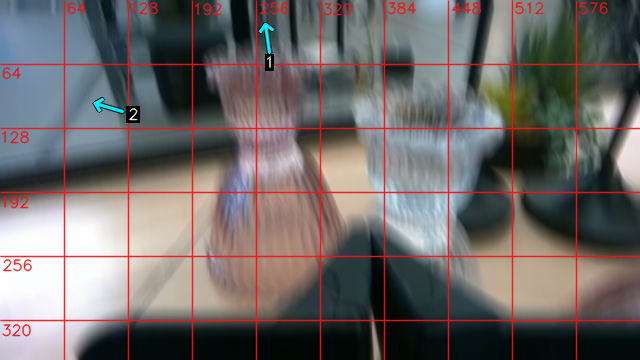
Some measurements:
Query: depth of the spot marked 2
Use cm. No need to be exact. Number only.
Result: 283
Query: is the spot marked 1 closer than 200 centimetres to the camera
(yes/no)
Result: No
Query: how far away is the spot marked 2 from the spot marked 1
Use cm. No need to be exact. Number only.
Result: 144
